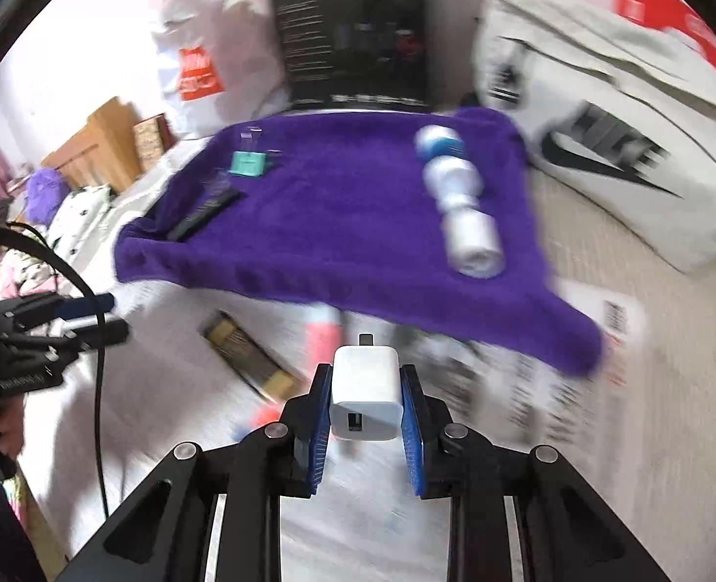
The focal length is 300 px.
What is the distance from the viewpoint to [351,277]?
0.514ft

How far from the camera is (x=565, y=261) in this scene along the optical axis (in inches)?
7.27

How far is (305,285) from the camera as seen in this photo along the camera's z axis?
0.172 m

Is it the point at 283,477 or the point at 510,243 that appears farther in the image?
the point at 510,243

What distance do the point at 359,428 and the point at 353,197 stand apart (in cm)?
18.8

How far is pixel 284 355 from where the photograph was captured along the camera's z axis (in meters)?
0.174

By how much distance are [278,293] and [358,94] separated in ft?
1.044

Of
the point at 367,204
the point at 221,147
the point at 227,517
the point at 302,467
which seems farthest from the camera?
the point at 221,147

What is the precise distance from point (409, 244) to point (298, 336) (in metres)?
0.096

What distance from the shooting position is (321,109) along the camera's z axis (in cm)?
38.7

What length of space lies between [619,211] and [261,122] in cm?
39.3

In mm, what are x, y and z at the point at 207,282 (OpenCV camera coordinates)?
(-113, -7, 206)

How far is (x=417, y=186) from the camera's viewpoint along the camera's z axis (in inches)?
9.43

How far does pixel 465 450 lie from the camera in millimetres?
67

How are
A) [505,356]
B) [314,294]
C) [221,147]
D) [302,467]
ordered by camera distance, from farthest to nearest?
[221,147], [314,294], [505,356], [302,467]

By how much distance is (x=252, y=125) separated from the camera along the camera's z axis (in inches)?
12.25

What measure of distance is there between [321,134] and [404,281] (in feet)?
0.760

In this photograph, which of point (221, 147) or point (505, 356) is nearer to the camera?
point (505, 356)

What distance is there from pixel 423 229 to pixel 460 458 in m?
0.170

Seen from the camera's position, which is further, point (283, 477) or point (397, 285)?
point (397, 285)

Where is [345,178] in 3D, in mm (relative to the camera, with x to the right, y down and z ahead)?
(-11, -102, 260)

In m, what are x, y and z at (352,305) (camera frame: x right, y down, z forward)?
(-0.003, 0.008, 0.174)

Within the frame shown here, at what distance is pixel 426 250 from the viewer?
0.198 meters
